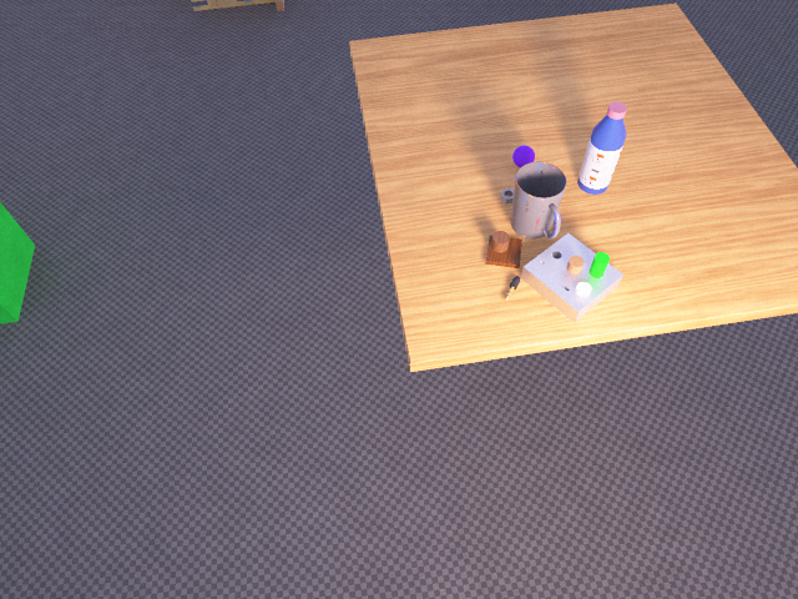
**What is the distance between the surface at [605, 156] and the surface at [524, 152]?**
16 cm

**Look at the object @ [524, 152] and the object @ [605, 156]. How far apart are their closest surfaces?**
9 cm

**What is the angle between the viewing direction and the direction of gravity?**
34°

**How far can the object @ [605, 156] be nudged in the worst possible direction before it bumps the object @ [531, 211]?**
9 cm

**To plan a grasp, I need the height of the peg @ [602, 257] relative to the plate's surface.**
4 cm

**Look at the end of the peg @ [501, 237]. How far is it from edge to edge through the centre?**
3 cm

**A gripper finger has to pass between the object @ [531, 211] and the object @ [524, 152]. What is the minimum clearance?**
9 cm

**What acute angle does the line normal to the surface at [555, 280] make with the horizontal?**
89°

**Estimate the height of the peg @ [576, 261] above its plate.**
2 cm

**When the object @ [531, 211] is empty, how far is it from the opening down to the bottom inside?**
11 cm

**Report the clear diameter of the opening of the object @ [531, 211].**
8 cm

